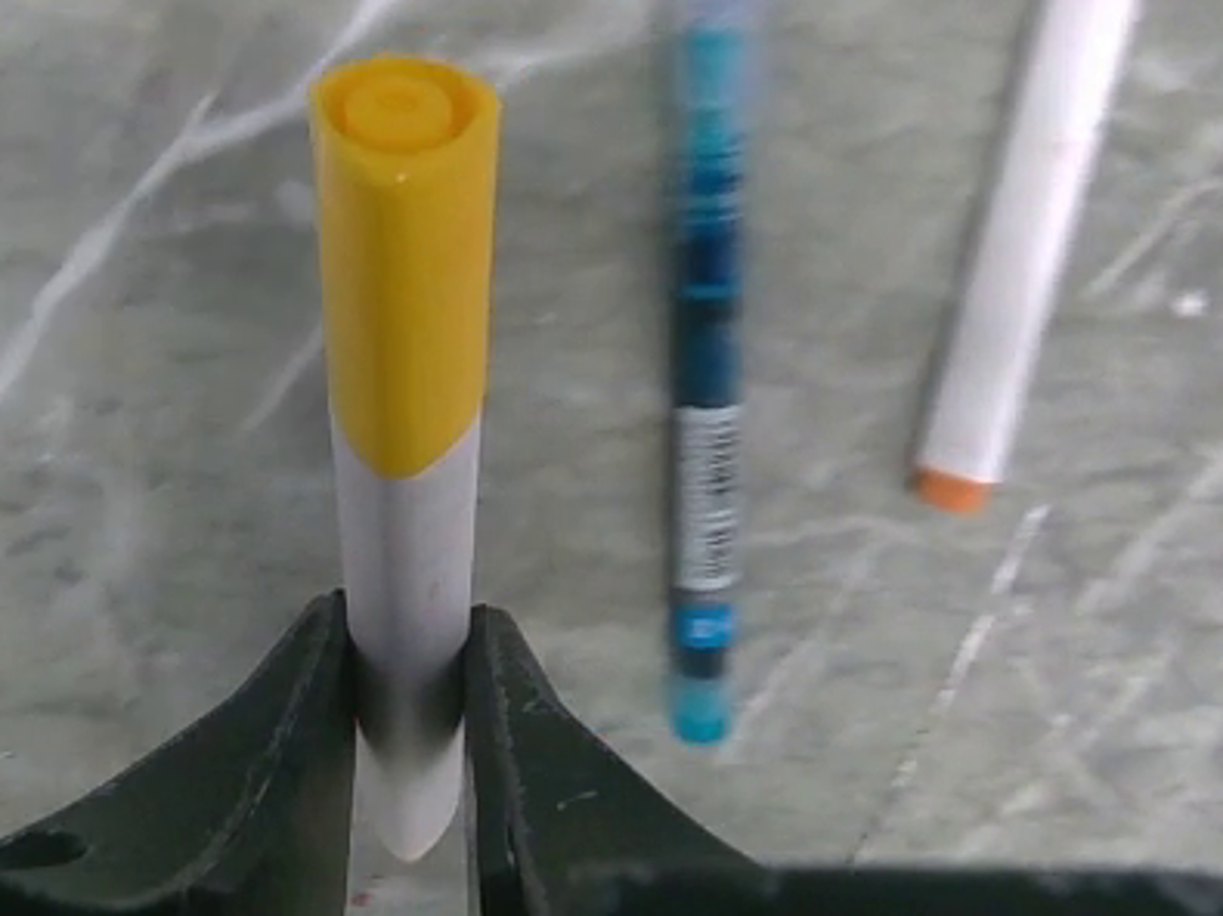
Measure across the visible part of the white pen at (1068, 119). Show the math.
Actual span ≈ 1.5 cm
Endpoints: (1006, 101), (1104, 130)
Apparent span = sqrt((1104 - 1006)^2 + (130 - 101)^2) = 102 px
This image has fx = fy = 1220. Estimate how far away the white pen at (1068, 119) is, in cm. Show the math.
Distance from the camera = focal length * actual span / apparent span = 1220 * 1.5 / 102 = 17.9 cm
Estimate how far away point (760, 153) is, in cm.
17.4
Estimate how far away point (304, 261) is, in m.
0.16
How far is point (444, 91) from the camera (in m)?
0.08
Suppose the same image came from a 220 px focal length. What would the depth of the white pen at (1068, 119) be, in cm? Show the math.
Distance from the camera = focal length * actual span / apparent span = 220 * 1.5 / 102 = 3.2 cm
